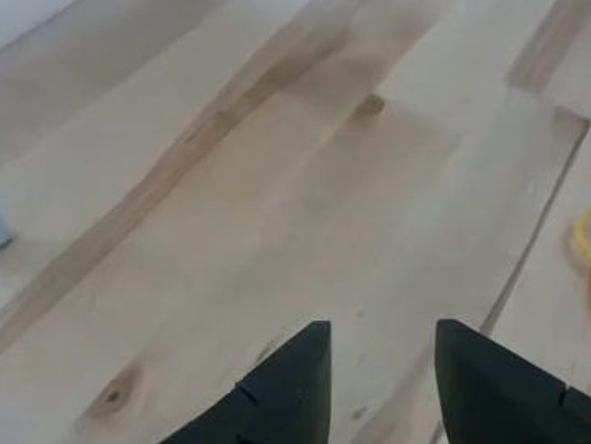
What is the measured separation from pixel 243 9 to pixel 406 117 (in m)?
0.100

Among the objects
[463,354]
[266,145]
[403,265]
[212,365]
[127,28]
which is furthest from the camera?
[127,28]

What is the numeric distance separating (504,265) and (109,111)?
16.1 cm

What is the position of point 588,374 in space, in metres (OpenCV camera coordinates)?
(0.090, 0.047, 0.154)

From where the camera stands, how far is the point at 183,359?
0.515 ft

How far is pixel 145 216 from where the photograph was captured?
187mm

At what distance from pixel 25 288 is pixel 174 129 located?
0.260 ft

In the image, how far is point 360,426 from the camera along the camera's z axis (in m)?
0.145

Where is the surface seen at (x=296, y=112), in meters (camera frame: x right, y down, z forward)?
(0.001, -0.044, 0.219)

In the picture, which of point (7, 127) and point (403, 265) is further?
point (7, 127)

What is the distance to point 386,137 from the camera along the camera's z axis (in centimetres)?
21.2

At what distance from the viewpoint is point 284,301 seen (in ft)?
0.552

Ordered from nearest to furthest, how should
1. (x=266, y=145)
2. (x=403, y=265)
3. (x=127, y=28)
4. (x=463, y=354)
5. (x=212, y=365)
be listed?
(x=463, y=354) → (x=212, y=365) → (x=403, y=265) → (x=266, y=145) → (x=127, y=28)

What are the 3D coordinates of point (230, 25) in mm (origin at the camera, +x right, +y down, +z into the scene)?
(-29, -90, 252)

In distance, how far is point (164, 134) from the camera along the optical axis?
21.0cm

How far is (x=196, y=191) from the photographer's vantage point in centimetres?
19.4

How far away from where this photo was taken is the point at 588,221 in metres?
0.189

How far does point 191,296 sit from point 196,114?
0.082 metres

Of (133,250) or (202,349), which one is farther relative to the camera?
(133,250)

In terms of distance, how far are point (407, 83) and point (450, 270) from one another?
9.5cm

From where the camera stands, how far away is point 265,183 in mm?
197

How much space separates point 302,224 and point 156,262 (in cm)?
5.0

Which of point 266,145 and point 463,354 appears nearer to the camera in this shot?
point 463,354
